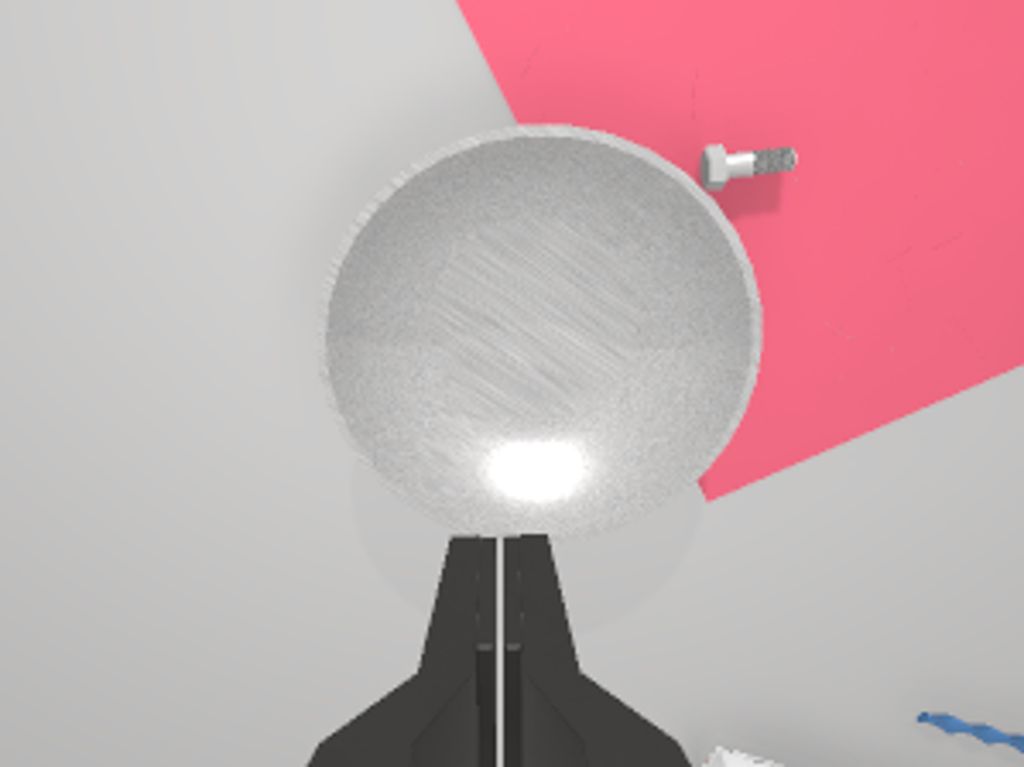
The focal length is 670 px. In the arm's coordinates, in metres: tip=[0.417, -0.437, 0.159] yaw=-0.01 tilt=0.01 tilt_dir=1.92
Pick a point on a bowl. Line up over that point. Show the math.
Bowl: pixel (539, 333)
Going straight down, the gripper lands at: (501, 318)
Offset right in the picture ≈ 0.013 m
Offset up in the picture ≈ -0.006 m
Picture right, in the arm's axes = (cos(yaw), sin(yaw)) = (cos(-0.01), sin(-0.01)) = (1.000, -0.010)
Picture up, in the arm's axes = (-sin(yaw), cos(yaw)) = (0.010, 1.000)
Move = offset right × picture right + offset up × picture up = 0.013 × (1.000, -0.010) + (-0.006) × (0.010, 1.000) = (0.013, -0.006) m
Target = tip + move = (0.417, -0.437) + (0.013, -0.006) = (0.430, -0.443) m
Length of the move = √(0.013² + (-0.006)²) = 0.014 m
Lined up before the move (within 0.02 m)? 0.014 < 0.02, so yes
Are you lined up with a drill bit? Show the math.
Drill bit: pixel (1022, 744)
Going straight down, the gripper lands at: (501, 318)
Offset right in the picture ≈ 0.239 m
Offset up in the picture ≈ -0.208 m
Picture right, in the arm's axes = (cos(yaw), sin(yaw)) = (cos(-0.01), sin(-0.01)) = (1.000, -0.010)
Picture up, in the arm's axes = (-sin(yaw), cos(yaw)) = (0.010, 1.000)
Move = offset right × picture right + offset up × picture up = 0.239 × (1.000, -0.010) + (-0.208) × (0.010, 1.000) = (0.237, -0.210) m
Target = tip + move = (0.417, -0.437) + (0.237, -0.210) = (0.654, -0.647) m
Length of the move = √(0.237² + (-0.210)²) = 0.317 m
Lined up (within 0.02 m)? 0.317 ≥ 0.02, so no
